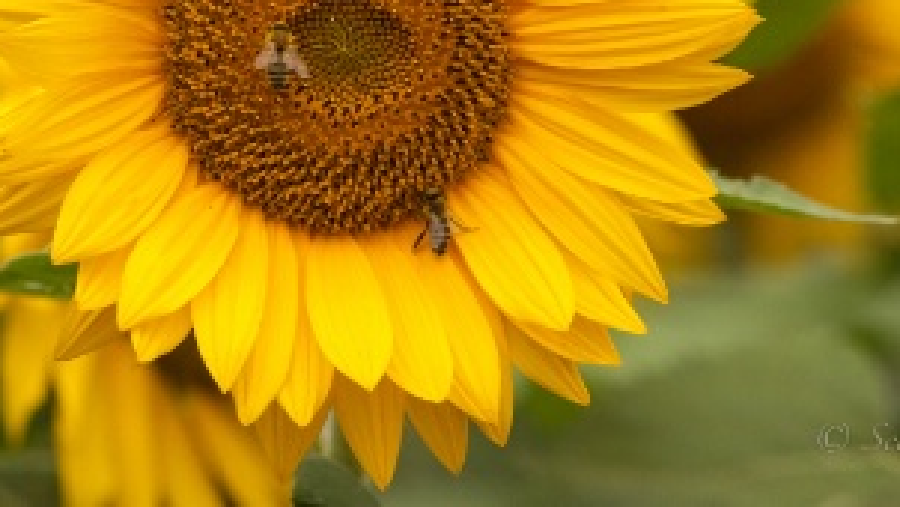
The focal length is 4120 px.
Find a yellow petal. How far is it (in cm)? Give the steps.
Position in the image: (630, 31)
Edges: (514, 40), (752, 22)
Size in pixels = √((752 - 514)² + (40 - 22)²) = 239 px
Real size ≈ 5.2 cm
Distance from the camera = focal length × real size / size in pixels = 4120 × 5.2 / 239 = 89.6 cm
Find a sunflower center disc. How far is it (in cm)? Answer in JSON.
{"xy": [335, 61], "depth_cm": 91.2}
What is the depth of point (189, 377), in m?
1.053
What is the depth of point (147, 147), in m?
0.886
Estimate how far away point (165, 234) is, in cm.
86.8
